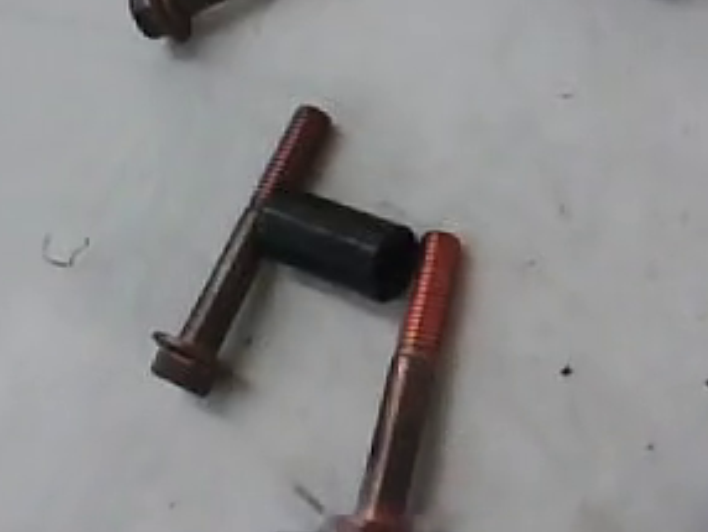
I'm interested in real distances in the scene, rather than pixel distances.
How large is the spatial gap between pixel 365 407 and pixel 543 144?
7.0 cm

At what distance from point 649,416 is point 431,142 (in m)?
0.084

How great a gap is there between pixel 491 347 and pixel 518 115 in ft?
0.179

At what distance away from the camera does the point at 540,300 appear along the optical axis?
0.255 meters

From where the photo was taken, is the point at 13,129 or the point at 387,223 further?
the point at 13,129

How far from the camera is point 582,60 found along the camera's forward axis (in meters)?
0.270

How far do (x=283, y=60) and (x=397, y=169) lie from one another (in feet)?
0.164

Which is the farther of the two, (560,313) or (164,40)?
(164,40)

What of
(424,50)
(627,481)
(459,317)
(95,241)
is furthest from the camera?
(95,241)

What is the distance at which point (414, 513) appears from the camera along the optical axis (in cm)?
25.2

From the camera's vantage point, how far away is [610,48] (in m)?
0.268

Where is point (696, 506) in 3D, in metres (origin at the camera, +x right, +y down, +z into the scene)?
(0.064, 0.045, 0.226)

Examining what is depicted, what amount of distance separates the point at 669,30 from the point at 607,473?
9.7 cm

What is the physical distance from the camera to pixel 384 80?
295 mm

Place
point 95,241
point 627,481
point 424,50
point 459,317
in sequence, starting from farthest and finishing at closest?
1. point 95,241
2. point 424,50
3. point 459,317
4. point 627,481

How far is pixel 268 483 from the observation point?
0.272 metres

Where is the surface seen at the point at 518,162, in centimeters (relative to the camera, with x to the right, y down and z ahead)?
(3.7, -2.3, 26.9)

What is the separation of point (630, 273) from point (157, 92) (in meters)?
0.146

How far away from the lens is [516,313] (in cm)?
25.7

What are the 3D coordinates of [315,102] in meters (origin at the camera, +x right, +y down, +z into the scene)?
(-0.010, -0.041, 0.303)

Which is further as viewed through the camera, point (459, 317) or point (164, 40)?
point (164, 40)

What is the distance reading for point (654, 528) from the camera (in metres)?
0.228

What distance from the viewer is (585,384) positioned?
244 mm
